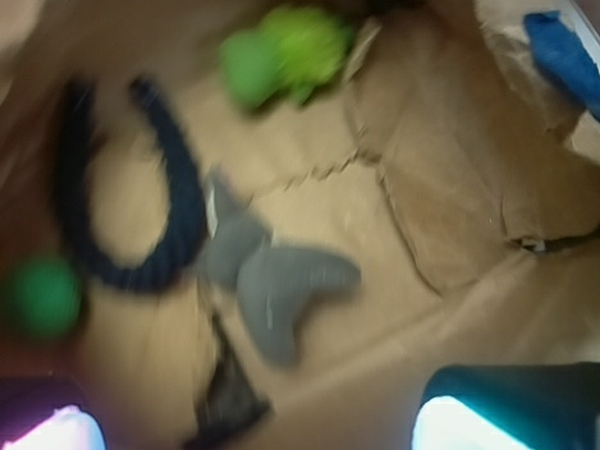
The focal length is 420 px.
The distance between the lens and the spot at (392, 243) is 0.223 meters.
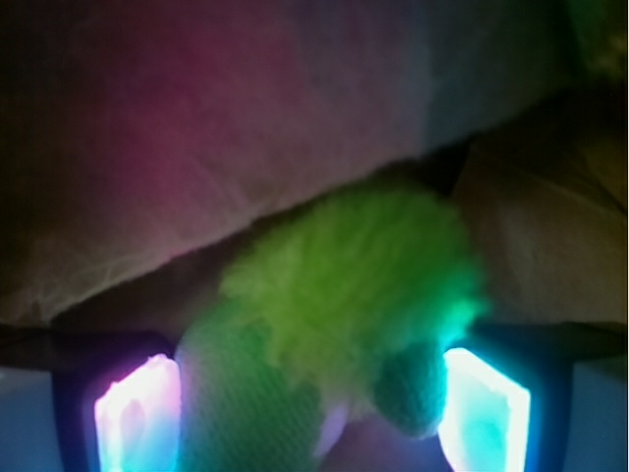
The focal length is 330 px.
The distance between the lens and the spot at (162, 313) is 0.076 meters.
